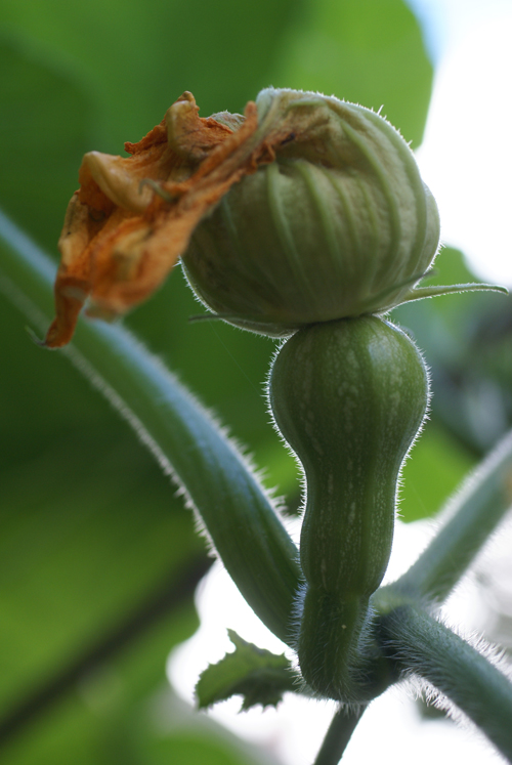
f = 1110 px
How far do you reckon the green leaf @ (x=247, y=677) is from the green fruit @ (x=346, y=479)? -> Approximately 62 mm
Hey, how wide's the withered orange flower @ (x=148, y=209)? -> Approximately 24 mm
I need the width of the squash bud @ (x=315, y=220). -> Approximately 47 mm
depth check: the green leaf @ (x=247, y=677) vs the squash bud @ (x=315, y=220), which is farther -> The green leaf
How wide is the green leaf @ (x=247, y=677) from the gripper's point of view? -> Approximately 18 mm
